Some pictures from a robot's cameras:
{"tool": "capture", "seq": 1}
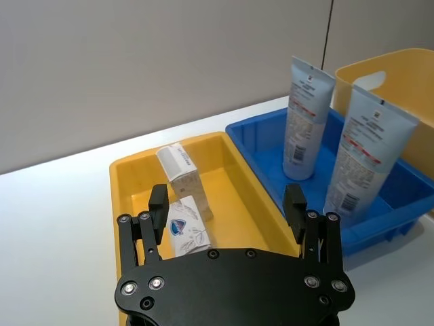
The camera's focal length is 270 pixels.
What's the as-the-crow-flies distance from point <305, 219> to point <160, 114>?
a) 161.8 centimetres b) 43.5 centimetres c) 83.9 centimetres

b

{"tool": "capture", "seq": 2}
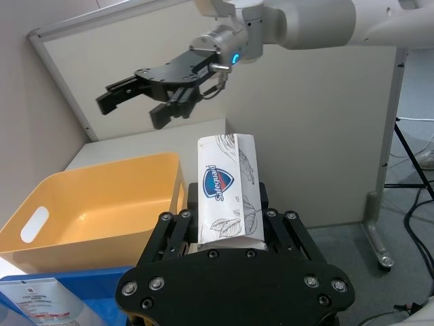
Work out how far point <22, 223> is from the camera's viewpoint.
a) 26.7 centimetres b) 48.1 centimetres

b

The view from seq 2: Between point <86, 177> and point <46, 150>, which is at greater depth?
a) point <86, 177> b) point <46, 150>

b

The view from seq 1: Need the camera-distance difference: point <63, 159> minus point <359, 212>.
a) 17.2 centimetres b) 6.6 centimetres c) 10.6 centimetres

a

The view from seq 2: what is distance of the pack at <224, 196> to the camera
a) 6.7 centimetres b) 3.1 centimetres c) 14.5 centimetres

c

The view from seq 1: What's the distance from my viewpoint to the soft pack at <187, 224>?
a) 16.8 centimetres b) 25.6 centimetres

b

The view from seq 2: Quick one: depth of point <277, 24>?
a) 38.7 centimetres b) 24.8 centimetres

a

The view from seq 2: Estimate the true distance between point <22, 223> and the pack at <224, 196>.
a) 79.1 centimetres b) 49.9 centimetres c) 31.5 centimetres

b

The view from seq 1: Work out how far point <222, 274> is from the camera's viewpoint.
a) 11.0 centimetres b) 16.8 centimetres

a

